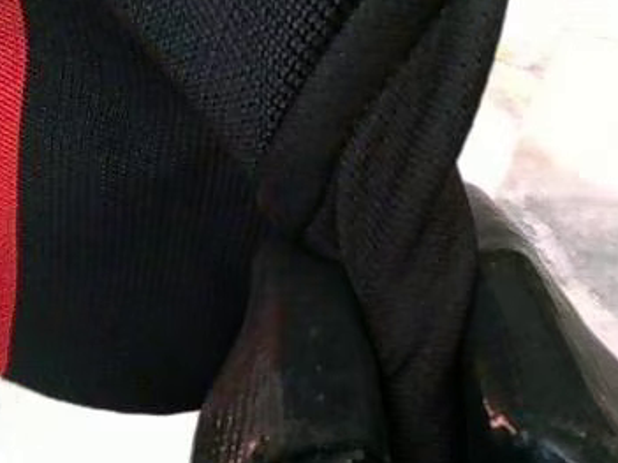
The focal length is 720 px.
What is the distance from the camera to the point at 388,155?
0.061 m

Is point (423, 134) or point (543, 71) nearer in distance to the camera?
point (423, 134)

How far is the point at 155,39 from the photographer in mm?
72

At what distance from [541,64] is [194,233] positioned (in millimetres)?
836

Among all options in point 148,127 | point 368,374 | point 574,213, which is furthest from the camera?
point 574,213

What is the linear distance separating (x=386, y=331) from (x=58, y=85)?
0.204 ft

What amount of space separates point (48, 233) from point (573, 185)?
75.4 cm

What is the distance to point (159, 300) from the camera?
109 mm

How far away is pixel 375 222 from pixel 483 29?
0.020 meters

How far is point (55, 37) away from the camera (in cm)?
9.5

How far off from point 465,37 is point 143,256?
61 millimetres

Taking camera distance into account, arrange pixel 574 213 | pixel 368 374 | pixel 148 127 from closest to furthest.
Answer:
pixel 368 374 → pixel 148 127 → pixel 574 213

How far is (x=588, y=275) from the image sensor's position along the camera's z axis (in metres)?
0.740

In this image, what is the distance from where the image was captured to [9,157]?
0.105m

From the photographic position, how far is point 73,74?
96 mm

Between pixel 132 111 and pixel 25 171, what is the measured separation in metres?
0.022

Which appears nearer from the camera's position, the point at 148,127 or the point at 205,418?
the point at 205,418

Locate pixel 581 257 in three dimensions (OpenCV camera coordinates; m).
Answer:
(0.295, 0.029, 0.749)

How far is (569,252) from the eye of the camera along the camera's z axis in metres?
0.754

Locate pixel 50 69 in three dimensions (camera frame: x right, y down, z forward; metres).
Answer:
(-0.035, -0.022, 0.097)

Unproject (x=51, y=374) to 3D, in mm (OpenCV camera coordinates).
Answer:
(-45, 25, 124)

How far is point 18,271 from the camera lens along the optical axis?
0.113 meters

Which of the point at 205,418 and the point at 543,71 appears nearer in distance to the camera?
the point at 205,418
